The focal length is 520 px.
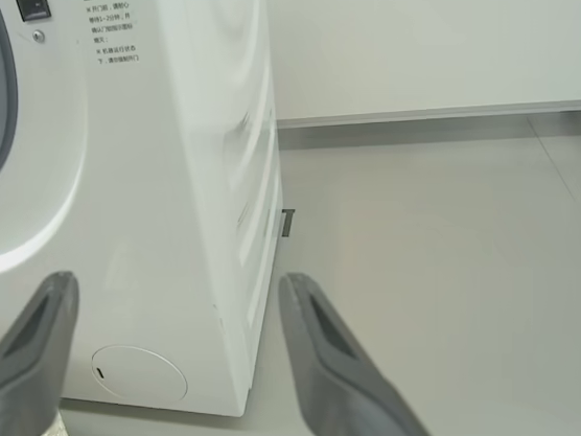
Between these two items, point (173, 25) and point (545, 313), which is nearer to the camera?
point (173, 25)

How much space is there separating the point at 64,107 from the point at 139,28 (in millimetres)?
94

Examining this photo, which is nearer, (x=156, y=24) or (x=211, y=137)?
(x=156, y=24)

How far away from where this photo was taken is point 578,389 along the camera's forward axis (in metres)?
0.611

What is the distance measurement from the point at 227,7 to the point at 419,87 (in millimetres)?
586

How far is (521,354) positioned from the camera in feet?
2.147

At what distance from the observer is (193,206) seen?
393 mm

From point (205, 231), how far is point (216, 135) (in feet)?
0.301

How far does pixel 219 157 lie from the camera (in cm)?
45.7

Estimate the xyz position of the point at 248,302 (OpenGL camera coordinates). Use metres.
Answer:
(-0.048, -0.094, -0.582)

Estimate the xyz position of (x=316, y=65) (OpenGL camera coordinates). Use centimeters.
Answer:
(3.7, 27.4, -99.6)

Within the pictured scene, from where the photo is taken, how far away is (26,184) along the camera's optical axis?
41.5cm

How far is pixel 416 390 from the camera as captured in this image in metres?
0.611

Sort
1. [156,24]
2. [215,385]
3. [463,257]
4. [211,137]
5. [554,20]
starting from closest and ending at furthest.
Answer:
[156,24]
[211,137]
[215,385]
[463,257]
[554,20]

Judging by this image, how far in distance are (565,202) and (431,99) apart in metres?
0.280

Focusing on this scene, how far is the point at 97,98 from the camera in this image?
1.149 feet

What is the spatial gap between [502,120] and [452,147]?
0.484 ft

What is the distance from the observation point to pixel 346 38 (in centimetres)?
97.0

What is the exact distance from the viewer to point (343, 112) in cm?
104.4

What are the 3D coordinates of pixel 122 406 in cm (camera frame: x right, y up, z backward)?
(-20.5, -23.3, -59.2)

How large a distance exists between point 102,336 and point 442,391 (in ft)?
1.259

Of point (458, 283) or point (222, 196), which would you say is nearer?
point (222, 196)

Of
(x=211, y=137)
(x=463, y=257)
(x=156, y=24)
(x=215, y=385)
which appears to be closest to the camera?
(x=156, y=24)
